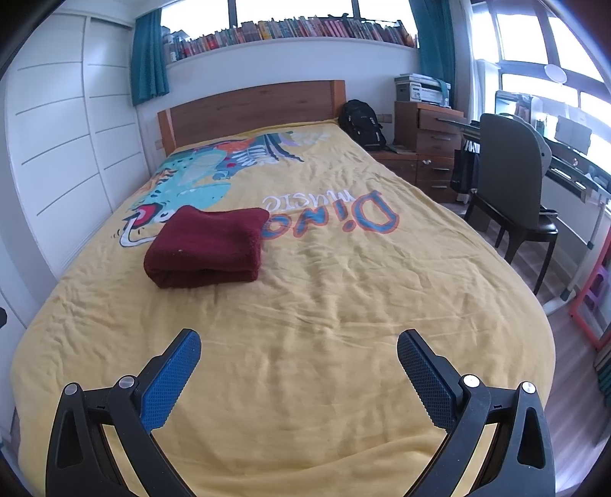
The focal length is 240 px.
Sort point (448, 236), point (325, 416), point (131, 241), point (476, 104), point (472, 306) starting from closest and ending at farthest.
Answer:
1. point (325, 416)
2. point (472, 306)
3. point (448, 236)
4. point (131, 241)
5. point (476, 104)

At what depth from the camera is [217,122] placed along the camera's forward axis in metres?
1.576

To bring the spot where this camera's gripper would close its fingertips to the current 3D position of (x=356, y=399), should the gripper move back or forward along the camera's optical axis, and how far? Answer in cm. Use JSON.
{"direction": "forward", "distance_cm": 11.9}

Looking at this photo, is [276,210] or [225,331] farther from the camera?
[276,210]

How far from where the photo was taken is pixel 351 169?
3.113 ft

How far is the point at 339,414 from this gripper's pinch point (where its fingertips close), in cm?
19.1

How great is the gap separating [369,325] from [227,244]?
0.285 meters

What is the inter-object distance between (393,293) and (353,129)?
1.540 m

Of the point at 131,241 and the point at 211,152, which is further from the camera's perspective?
the point at 211,152

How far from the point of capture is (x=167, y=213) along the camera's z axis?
0.730 metres

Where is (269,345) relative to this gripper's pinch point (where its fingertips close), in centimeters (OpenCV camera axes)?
(-4.6, 8.7, 18.9)

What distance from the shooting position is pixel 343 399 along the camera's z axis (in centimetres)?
25.1

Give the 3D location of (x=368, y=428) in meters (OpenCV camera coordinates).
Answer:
(0.079, 0.201, 0.217)

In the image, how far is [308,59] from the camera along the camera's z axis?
1.370 metres

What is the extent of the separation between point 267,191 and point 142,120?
1.779m

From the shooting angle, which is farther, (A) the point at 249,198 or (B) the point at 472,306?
(A) the point at 249,198

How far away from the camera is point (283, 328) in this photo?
0.339 m

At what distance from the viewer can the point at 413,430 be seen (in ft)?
0.660

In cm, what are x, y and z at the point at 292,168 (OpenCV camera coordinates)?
(-3.8, -40.0, 99.5)

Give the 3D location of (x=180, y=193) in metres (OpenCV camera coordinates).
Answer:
(-0.525, -0.280, 0.898)

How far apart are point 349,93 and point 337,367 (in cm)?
200.0

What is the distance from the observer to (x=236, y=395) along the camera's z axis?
260 millimetres

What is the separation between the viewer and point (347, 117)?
1520 millimetres

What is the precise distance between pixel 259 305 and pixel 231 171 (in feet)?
2.932

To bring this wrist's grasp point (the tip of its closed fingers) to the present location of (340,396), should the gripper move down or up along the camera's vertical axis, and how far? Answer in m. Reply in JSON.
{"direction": "down", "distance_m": 0.135}

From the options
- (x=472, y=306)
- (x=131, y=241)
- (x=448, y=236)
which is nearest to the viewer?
(x=472, y=306)

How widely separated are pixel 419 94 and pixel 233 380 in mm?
2066
